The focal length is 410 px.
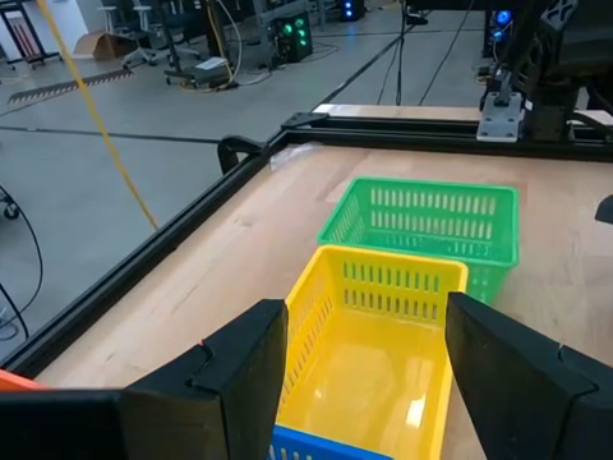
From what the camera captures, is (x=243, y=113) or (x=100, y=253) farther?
(x=243, y=113)

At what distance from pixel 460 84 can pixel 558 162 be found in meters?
3.095

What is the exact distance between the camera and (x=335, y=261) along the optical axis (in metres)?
0.323

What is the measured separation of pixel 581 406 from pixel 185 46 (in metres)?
5.358

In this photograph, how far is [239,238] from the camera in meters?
0.455

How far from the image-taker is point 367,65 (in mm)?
3658

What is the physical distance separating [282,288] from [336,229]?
0.242ft

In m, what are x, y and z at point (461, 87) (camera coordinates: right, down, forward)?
(1.227, -1.125, 3.211)

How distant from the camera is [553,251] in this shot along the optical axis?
1.194 feet

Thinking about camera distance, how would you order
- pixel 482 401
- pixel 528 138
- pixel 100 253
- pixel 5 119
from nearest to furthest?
1. pixel 482 401
2. pixel 528 138
3. pixel 100 253
4. pixel 5 119

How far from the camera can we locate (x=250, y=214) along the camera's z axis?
19.39 inches

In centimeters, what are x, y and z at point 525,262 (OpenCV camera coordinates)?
(19.5, 2.9, 35.7)

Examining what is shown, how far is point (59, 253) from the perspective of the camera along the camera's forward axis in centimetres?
207.1

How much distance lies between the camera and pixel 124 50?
5.591 meters

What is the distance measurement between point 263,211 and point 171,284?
5.50 inches

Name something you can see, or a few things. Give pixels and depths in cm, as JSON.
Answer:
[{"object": "yellow tray", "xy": [360, 358], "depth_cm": 30.0}]

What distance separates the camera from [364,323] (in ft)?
1.065
